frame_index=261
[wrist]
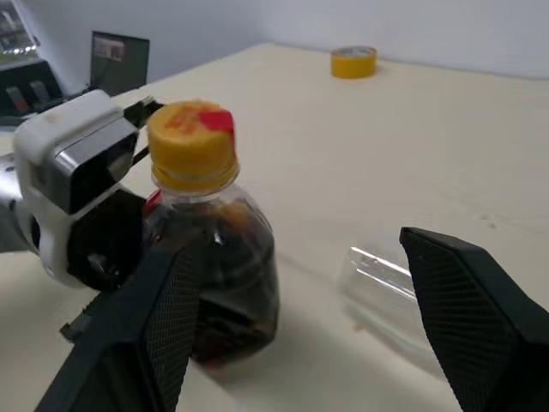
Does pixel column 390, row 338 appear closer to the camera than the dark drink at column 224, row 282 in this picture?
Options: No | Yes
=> No
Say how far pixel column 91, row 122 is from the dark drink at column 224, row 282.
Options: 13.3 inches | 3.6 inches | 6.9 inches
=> 3.6 inches
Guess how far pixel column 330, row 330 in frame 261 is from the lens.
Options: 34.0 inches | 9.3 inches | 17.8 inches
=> 9.3 inches
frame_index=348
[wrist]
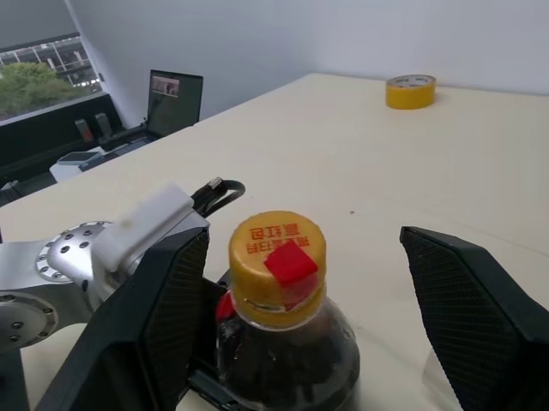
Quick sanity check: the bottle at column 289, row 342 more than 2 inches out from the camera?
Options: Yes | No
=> Yes
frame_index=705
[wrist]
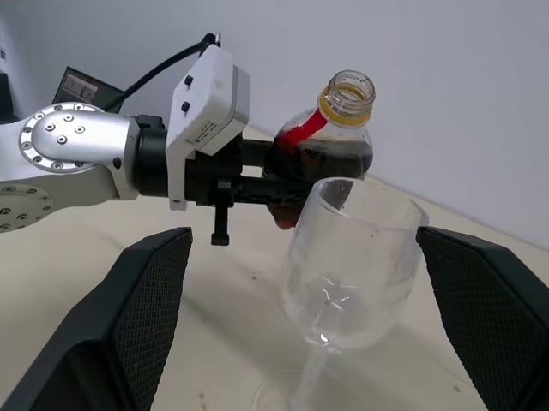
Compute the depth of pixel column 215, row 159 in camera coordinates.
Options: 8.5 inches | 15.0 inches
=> 8.5 inches
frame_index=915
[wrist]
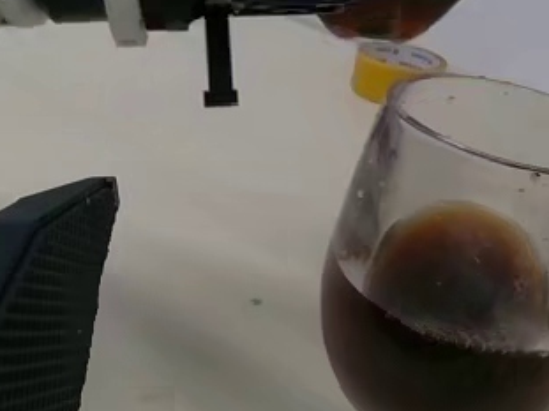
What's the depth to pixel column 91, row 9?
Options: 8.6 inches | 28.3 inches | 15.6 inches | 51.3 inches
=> 8.6 inches
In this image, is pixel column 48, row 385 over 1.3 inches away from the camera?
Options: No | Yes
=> Yes
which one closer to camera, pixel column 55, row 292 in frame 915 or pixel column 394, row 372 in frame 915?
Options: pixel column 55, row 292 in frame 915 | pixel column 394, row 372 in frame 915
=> pixel column 55, row 292 in frame 915
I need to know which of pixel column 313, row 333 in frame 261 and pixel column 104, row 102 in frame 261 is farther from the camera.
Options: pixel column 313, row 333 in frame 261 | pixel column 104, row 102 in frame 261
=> pixel column 313, row 333 in frame 261
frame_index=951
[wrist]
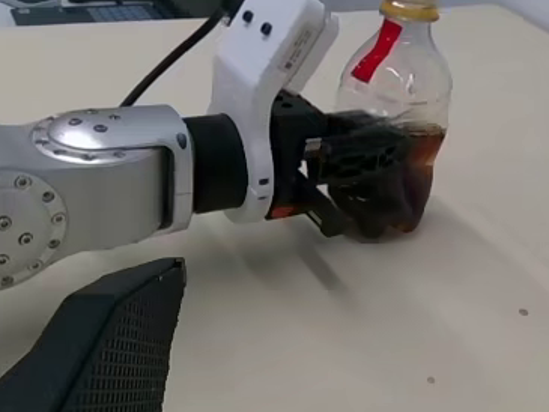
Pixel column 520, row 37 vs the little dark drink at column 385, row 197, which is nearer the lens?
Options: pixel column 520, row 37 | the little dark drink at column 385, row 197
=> the little dark drink at column 385, row 197
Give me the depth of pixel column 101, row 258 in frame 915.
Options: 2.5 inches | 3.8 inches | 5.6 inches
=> 3.8 inches
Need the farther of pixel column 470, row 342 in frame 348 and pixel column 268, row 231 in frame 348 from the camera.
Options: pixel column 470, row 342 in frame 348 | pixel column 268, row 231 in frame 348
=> pixel column 268, row 231 in frame 348
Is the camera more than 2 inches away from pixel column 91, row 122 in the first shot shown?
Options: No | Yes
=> Yes
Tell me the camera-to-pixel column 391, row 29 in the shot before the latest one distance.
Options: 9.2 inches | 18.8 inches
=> 9.2 inches
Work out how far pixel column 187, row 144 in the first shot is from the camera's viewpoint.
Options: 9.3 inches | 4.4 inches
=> 4.4 inches
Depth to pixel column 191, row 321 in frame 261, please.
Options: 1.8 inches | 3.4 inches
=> 3.4 inches
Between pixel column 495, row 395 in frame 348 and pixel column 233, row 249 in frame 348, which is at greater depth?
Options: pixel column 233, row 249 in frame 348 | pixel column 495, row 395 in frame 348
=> pixel column 233, row 249 in frame 348
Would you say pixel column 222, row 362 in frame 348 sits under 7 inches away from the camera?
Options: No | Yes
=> Yes
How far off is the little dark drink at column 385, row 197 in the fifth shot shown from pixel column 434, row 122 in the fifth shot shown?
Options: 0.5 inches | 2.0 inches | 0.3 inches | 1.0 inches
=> 2.0 inches
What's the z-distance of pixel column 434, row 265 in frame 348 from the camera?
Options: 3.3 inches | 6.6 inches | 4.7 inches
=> 3.3 inches
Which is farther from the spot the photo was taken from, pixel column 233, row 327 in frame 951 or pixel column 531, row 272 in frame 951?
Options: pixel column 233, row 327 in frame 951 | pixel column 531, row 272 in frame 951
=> pixel column 531, row 272 in frame 951
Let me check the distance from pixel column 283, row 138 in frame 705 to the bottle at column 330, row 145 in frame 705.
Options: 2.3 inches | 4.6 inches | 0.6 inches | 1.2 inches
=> 1.2 inches
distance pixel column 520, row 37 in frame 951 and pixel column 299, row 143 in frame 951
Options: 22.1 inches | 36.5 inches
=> 22.1 inches
